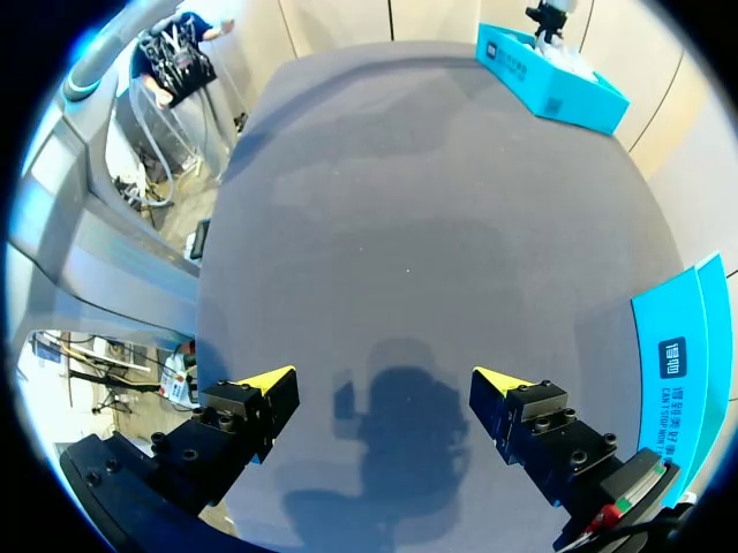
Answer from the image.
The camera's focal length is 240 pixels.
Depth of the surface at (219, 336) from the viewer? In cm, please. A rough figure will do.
26 centimetres
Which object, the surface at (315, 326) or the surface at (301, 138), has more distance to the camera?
The surface at (301, 138)
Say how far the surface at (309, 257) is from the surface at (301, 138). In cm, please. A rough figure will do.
25 centimetres
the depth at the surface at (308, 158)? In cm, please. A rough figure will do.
34 centimetres
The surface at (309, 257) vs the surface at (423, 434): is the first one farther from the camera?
Yes
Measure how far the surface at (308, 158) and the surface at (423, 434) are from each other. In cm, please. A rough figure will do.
41 centimetres
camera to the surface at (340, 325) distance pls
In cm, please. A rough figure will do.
26 centimetres
